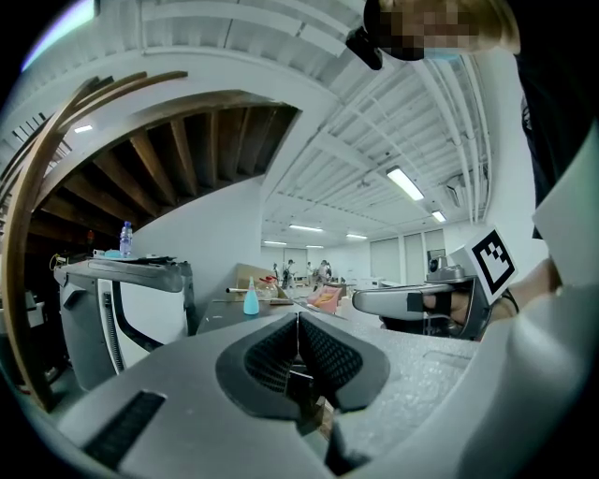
Of the point at (293, 213) and the blue bottle @ (250, 300), which lies nearer to the camera?
Answer:
Between the point at (293, 213) and the blue bottle @ (250, 300), the one closer to the camera is the blue bottle @ (250, 300).
How far away from the viewer does the point at (349, 144) sit, in cm?
Answer:
From the lens, the point at (349, 144) is about 162 cm away.
is the point at (256, 234) behind the point at (199, 224) depth-wise
Reply YES or NO.
Answer:
YES
